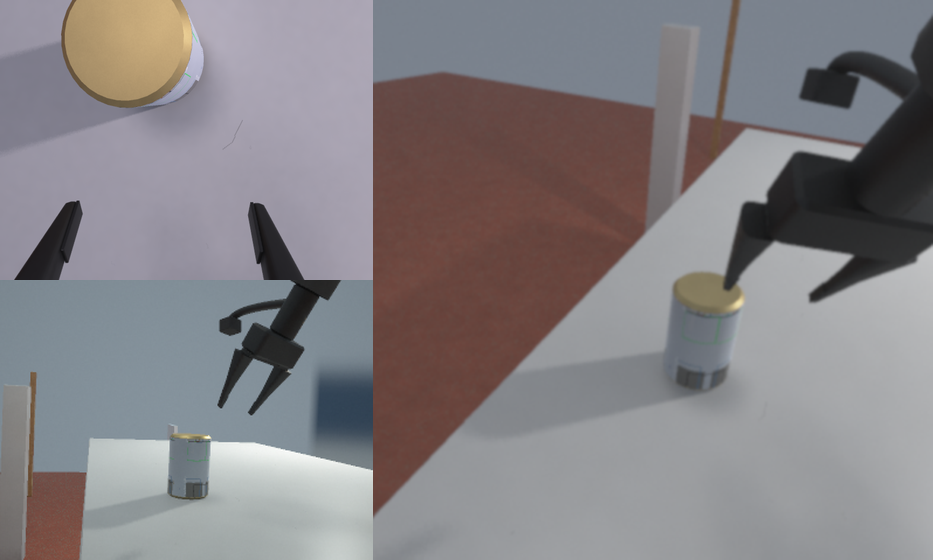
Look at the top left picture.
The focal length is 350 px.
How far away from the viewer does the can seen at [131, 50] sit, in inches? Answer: Depth: 7.4in.
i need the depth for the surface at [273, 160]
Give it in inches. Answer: Depth: 11.6in.
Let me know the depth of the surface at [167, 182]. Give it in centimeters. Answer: Close to 30.8cm.
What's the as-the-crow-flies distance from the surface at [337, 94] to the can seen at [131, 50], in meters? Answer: About 0.180m, straight-line.
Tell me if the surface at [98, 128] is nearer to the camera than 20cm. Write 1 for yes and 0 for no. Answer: 0
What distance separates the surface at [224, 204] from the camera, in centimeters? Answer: The depth is 30.4cm.
